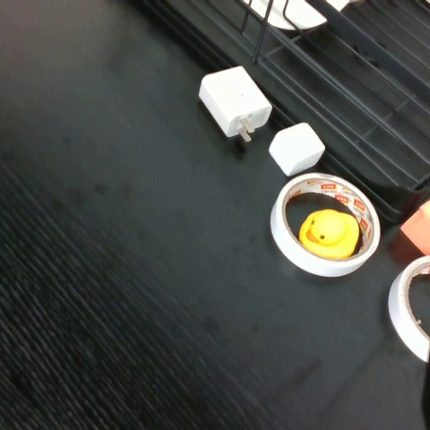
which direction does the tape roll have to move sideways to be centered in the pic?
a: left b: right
a
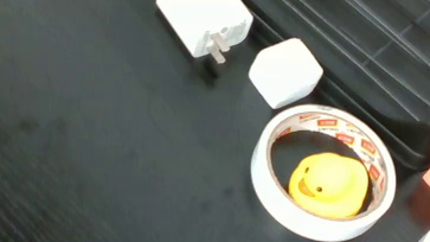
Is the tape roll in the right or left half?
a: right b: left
a
